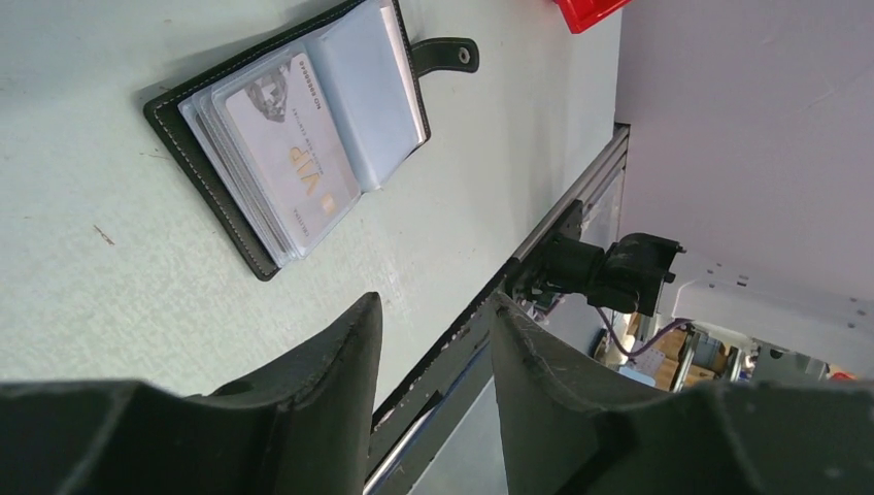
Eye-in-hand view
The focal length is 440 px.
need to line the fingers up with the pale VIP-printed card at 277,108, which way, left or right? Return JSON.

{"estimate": "left"}

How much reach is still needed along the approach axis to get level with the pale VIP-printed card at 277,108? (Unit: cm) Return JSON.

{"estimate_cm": 10.4}

